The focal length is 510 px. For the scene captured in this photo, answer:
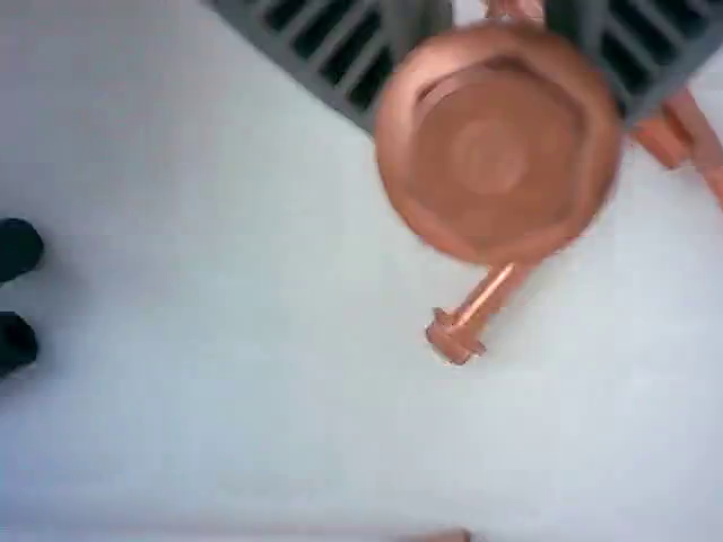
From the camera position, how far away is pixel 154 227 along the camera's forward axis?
342 millimetres

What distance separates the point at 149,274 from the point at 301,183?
0.116 metres

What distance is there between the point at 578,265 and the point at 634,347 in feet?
0.202

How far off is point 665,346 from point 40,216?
41.9 centimetres

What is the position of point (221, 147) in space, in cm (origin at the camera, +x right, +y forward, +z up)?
(-9.7, 35.5, 8.5)

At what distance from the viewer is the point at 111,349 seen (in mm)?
323

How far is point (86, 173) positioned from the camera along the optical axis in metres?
0.349

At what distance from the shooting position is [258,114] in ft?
1.183

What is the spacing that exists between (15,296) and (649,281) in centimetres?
41.3

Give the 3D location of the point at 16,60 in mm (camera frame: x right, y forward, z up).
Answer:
(-249, 368, 151)

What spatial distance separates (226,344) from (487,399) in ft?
0.553

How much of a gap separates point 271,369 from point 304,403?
0.030m

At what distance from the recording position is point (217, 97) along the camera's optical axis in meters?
0.363

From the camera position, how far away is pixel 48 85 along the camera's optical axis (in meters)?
0.364

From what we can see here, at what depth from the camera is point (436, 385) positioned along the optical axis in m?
0.322

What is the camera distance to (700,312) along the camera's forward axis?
1.095ft

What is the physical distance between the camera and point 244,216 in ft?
1.132

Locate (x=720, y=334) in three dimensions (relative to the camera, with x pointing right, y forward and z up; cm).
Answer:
(23.2, 33.1, -4.3)
